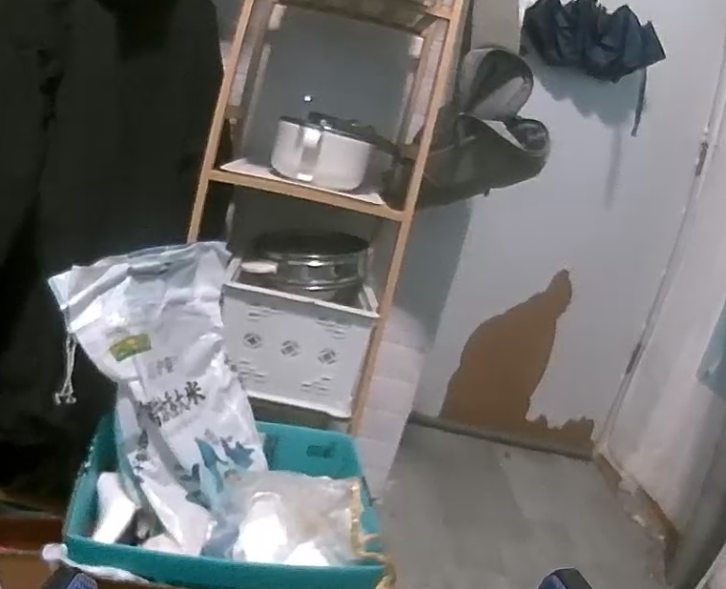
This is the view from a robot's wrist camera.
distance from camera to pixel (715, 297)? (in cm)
154.0 cm.
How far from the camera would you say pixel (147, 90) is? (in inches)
29.7 in.
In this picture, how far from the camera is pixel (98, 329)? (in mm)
565 mm.
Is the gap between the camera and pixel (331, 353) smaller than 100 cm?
Yes.
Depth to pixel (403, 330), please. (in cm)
119.4 cm.
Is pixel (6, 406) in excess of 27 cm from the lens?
Yes.
